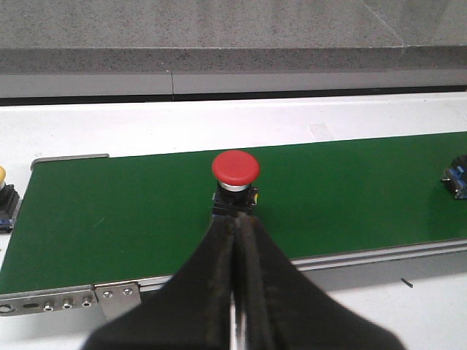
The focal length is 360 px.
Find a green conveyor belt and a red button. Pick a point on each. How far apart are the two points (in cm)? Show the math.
Green conveyor belt: at (104, 219), depth ~ 33.4 cm
Red button: at (236, 168), depth ~ 29.3 cm
Gap across the image ~ 13.1 cm
Depth gap = 33.4 - 29.3 = 4.1 cm
Straight-line distance = sqrt(gap across the image**2 + depth gap**2) = sqrt(13.1**2 + 4.1**2) = 13.7 cm
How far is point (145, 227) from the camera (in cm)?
32.9
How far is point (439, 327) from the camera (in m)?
0.349
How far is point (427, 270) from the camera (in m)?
0.394
